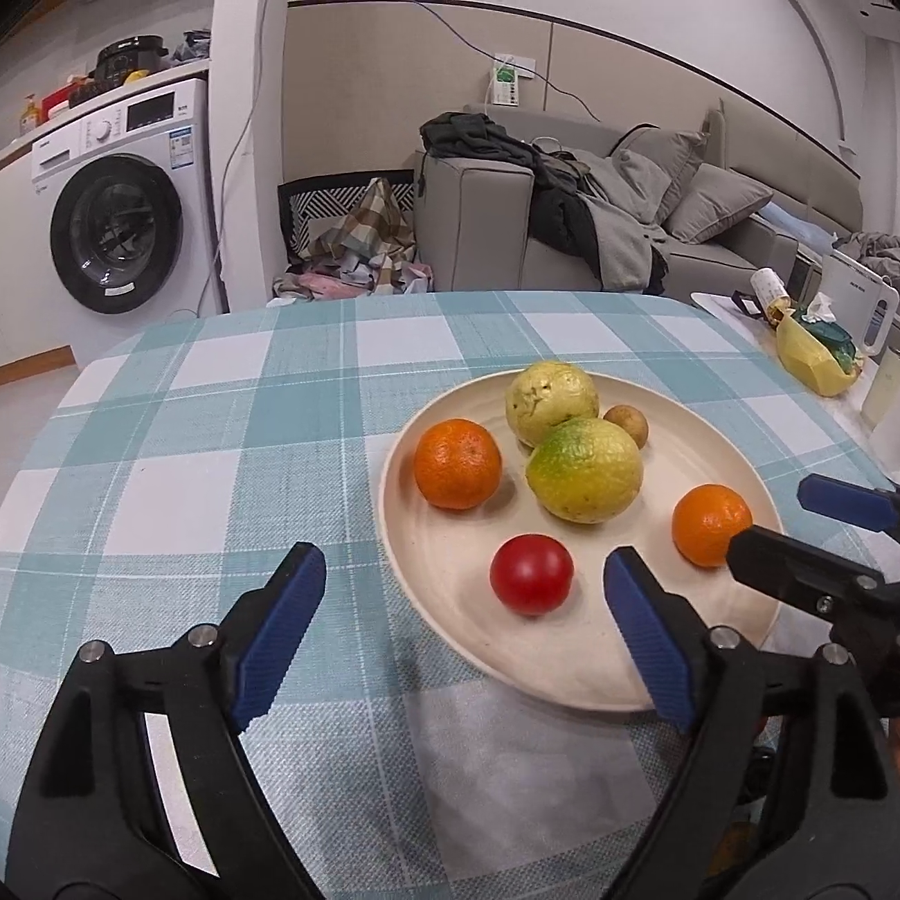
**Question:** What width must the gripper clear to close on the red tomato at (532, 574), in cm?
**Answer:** 3.5 cm.

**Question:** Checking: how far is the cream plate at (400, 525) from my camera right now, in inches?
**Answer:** 7.8 in.

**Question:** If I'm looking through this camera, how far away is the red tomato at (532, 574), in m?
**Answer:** 0.165 m.

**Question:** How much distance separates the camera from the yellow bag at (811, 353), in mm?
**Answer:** 558 mm.

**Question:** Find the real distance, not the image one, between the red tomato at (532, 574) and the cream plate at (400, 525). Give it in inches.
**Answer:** 2.7 in.

